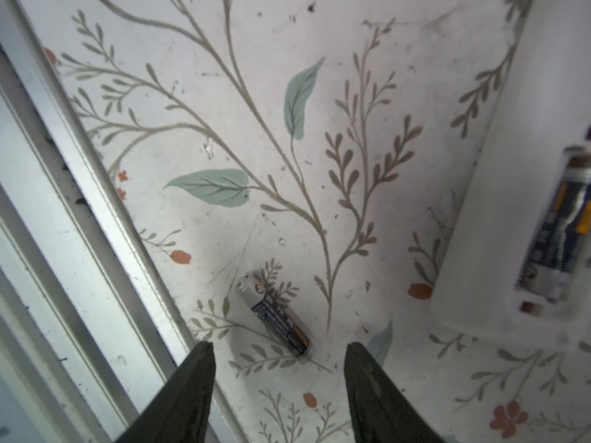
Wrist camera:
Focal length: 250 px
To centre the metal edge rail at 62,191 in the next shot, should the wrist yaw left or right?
left

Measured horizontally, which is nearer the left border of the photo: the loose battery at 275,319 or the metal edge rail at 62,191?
the metal edge rail

